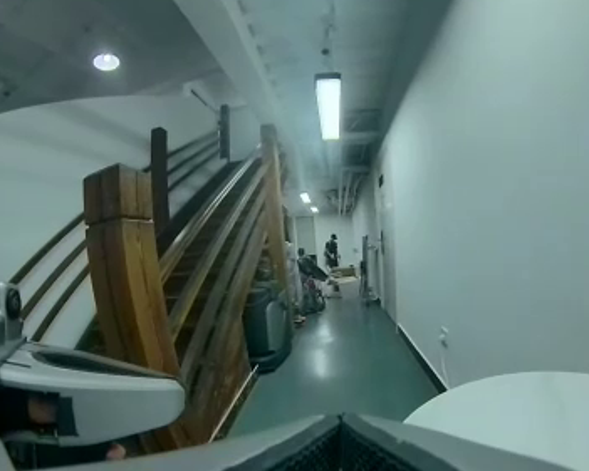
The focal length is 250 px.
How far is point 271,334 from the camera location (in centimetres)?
197.8

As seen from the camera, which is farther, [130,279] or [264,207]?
[264,207]

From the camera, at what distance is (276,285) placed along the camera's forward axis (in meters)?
2.183

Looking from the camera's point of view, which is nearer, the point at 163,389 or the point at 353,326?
the point at 163,389

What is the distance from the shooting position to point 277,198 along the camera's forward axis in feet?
8.789

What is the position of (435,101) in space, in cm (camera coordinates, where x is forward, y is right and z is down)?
(129.6, 76.9, -81.9)

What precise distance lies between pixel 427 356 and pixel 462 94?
1671 mm

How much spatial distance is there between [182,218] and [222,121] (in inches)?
92.71

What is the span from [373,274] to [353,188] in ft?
5.585

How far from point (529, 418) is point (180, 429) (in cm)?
95.3

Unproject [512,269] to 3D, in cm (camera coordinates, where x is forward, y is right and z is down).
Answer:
(67.3, 74.5, 8.1)

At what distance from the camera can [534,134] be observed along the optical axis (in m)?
0.552

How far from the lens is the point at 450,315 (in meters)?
1.171

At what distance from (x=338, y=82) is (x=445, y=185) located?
1200 mm

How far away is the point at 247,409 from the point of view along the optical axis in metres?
1.400

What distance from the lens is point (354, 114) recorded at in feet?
9.710

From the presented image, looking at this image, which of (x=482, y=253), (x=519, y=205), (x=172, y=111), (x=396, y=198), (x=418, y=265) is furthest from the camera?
(x=172, y=111)

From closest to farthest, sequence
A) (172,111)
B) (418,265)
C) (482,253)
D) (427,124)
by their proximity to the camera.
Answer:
(482,253), (427,124), (418,265), (172,111)

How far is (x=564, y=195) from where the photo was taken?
44.8 cm

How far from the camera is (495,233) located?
78.3 centimetres

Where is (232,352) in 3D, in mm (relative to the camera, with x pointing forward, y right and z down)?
(1513, -422, 734)

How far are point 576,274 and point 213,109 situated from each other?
5387 millimetres
